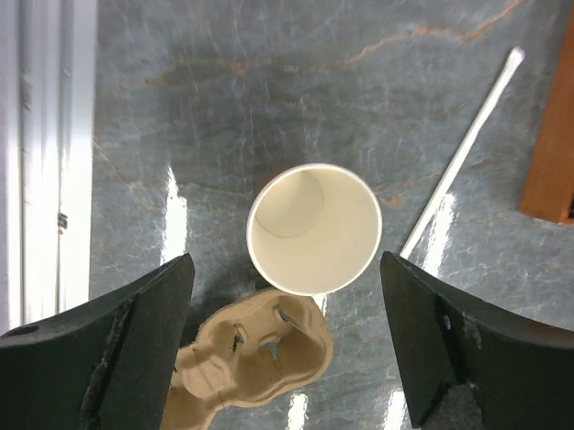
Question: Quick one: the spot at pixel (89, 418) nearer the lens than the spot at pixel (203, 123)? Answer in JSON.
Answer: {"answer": true}

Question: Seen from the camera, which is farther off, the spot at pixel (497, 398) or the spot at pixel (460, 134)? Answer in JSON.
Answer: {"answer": "spot at pixel (460, 134)"}

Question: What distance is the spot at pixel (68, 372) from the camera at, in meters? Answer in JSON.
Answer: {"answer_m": 0.066}

